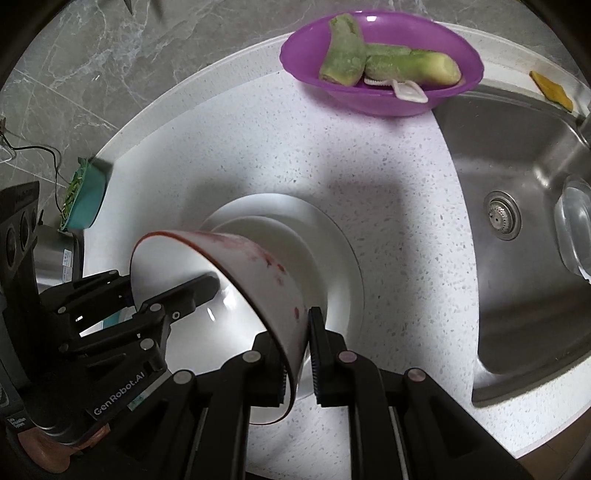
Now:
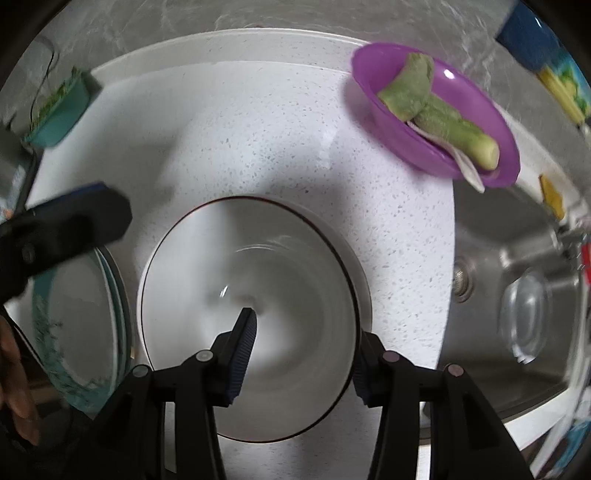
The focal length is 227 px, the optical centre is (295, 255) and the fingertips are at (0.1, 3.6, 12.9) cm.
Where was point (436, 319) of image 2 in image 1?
[462, 257]
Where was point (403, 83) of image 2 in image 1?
[334, 50]
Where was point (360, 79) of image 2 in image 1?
[293, 68]
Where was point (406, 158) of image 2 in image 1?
[374, 113]
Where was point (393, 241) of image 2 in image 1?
[387, 193]
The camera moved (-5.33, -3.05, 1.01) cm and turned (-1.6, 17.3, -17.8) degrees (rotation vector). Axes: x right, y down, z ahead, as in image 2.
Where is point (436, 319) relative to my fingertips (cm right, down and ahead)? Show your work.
Same point in image 1: (462, 257)
Lens distortion: large, but it has little effect on this depth
With the camera's turn undone = (462, 257) rotated by (1.6, -17.3, 17.8) degrees = (368, 285)
Disparity in x = 368 - 436 = -68 px
Pixels from centre = 368 - 295 = 73 px
Depth = (focal length × move right - pixels from centre × move ahead) / disparity = (227 × (-5.33) - 73 × 1.01) / (-68) = (-1209.91 - 73.73) / (-68) = -1283.64 / (-68) = 18.9 cm
Right of the camera ≈ 14.2 cm
Down from the camera ≈ 6.4 cm
Offset = (right, down, depth) - fingertips = (14.2, 6.4, 18.9) - (0.1, 3.6, 12.9) = (14.1, 2.8, 6.0) cm
Between the fingers? no
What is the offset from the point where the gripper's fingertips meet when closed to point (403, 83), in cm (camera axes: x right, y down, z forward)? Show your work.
Same point in image 1: (334, 50)
Lens distortion: large, but it has little effect on this depth
With the camera's turn undone = (334, 50) rotated by (1.6, -17.3, 17.8) degrees = (327, 59)
Disparity in x = 327 - 403 = -76 px
Pixels from centre = 327 - 295 = 32 px
Depth = (focal length × move right - pixels from centre × move ahead) / disparity = (227 × (-5.33) - 32 × 1.01) / (-76) = (-1209.91 - 32.32) / (-76) = -1242.23 / (-76) = 16.3 cm
Right of the camera ≈ 11.1 cm
Down from the camera ≈ -17.8 cm
Offset = (right, down, depth) - fingertips = (11.1, -17.8, 16.3) - (0.1, 3.6, 12.9) = (11.0, -21.4, 3.4) cm
Between the fingers? no
